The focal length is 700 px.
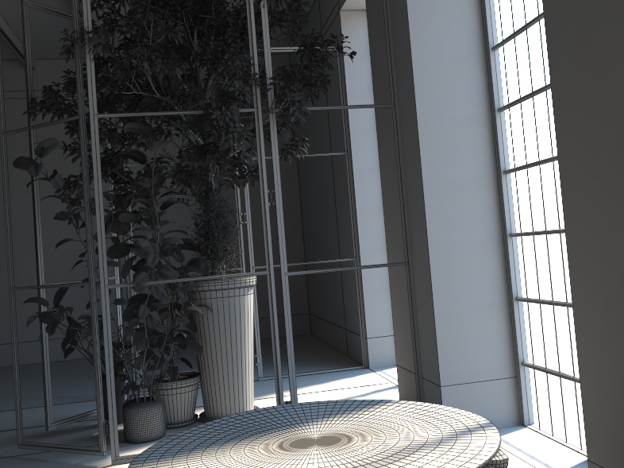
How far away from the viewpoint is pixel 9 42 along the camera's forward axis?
9.08 meters

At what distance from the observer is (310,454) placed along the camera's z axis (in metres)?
3.11

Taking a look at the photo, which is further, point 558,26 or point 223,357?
point 223,357

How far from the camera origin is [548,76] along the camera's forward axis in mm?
4020

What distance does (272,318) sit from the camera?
480 centimetres

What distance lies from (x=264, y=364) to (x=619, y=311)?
5.98m

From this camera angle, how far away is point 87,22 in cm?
465

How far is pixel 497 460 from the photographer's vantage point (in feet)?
10.5

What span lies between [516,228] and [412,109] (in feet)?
3.44

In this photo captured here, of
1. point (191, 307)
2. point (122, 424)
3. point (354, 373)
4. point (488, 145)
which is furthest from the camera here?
point (354, 373)

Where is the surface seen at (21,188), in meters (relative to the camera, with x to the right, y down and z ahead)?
(-4.12, -0.65, 10.11)

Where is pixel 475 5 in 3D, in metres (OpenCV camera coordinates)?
(1.11, -1.55, 4.73)

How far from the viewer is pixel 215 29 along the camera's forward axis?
571 centimetres

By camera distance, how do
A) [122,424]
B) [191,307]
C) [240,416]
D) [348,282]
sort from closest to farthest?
[240,416] → [191,307] → [122,424] → [348,282]

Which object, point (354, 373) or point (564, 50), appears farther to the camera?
point (354, 373)

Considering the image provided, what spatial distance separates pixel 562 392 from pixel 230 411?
2.53 m

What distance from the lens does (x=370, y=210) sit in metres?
7.35

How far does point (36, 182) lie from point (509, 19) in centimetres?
370

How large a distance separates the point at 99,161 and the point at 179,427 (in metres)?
2.12

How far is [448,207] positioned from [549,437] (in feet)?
5.10

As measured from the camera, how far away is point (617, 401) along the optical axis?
2644 millimetres

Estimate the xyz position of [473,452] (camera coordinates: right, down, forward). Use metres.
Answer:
(0.67, 0.90, 2.93)
